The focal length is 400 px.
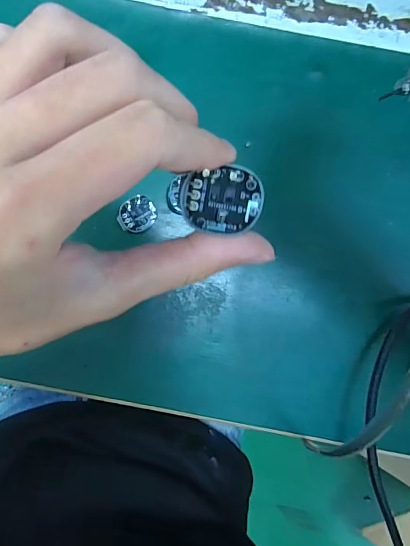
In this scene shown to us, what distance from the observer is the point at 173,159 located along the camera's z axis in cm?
10.5

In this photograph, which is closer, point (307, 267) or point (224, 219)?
point (224, 219)

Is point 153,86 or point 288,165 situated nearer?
point 153,86

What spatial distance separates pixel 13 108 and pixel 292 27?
28.5 centimetres

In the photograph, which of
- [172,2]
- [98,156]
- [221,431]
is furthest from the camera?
[221,431]

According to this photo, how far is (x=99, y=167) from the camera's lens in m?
0.090

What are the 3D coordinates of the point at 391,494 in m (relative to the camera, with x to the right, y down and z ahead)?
(0.367, 0.451, 0.945)

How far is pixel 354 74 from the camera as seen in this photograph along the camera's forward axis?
1.027 ft

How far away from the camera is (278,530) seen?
1.138 meters

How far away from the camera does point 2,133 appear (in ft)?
0.295

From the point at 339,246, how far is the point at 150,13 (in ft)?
0.726

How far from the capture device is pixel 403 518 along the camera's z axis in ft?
3.066

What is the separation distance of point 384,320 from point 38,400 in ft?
1.218

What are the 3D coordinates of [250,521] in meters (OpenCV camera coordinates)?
(0.104, 0.655, 1.153)

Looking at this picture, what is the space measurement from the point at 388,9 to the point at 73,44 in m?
0.308

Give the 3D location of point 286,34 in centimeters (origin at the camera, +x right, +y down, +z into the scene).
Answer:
(5.8, -18.4, 30.9)

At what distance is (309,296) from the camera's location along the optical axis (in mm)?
310

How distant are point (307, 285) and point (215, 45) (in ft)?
0.628

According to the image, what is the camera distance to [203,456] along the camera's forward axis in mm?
434

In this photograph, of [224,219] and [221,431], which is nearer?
[224,219]

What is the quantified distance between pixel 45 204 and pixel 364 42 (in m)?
0.322

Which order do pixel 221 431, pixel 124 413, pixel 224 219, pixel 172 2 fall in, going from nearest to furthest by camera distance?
pixel 224 219, pixel 172 2, pixel 124 413, pixel 221 431

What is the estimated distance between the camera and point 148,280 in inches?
5.28
